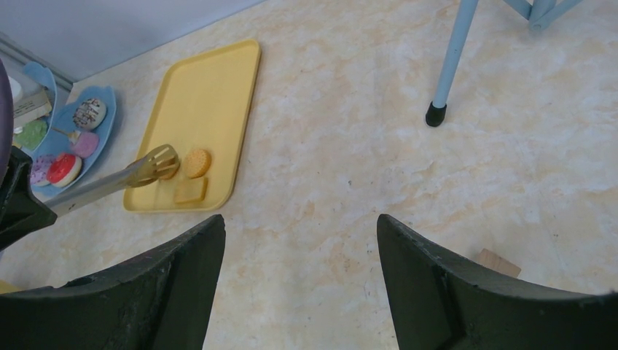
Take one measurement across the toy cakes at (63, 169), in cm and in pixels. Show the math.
Real span: about 6.6 cm
Opposite edges: (55, 186), (72, 154)
Apparent span = sqrt((72 - 55)^2 + (186 - 154)^2) = 36 px
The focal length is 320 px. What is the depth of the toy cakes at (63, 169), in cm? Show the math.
Distance from the camera = focal length * real span / apparent span = 320 * 6.6 / 36 = 58.7 cm
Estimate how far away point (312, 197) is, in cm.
38.3
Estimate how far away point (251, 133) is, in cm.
46.9
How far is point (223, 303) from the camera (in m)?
0.377
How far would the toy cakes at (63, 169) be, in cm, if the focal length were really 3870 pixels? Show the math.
Distance from the camera = focal length * real span / apparent span = 3870 * 6.6 / 36 = 709.5 cm
